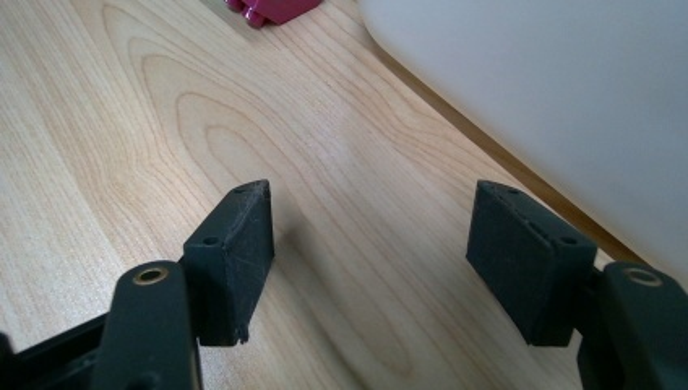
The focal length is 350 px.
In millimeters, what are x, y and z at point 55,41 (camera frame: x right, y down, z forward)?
(-125, -66, 152)

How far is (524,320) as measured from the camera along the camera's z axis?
0.231ft

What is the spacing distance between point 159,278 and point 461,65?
0.098 m

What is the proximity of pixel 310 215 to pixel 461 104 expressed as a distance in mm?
61

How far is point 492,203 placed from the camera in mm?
81

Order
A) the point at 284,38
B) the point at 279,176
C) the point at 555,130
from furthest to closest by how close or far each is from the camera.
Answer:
the point at 284,38
the point at 279,176
the point at 555,130

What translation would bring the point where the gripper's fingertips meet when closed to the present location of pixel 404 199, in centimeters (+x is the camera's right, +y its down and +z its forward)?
(1.1, -0.5, 0.3)

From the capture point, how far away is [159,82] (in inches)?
5.52

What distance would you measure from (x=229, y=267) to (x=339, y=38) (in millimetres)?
122

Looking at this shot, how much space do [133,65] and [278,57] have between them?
60 mm

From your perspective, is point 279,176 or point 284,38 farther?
point 284,38

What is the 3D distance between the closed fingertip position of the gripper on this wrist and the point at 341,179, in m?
0.016

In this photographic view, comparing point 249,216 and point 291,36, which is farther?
point 291,36

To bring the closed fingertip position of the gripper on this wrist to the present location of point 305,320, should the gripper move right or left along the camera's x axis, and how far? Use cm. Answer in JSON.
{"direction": "left", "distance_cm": 1.9}

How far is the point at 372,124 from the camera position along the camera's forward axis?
13.0 centimetres

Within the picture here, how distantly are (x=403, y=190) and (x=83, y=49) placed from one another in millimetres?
148

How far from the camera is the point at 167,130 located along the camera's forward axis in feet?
0.421

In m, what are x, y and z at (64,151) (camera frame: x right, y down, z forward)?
(-0.099, -0.015, 0.123)

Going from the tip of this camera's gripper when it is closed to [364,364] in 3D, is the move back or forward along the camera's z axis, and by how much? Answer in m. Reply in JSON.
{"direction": "back", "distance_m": 0.021}

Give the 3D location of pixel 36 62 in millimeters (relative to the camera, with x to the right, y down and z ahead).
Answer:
(-127, -55, 146)

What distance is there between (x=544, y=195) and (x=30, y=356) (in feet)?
0.436

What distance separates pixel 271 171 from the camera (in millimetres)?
120

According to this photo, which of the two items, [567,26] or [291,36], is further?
[291,36]

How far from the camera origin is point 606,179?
0.292ft

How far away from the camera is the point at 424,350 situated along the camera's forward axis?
0.093 m

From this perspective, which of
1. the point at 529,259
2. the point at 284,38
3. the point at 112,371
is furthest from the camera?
the point at 284,38

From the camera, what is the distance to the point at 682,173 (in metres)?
0.075
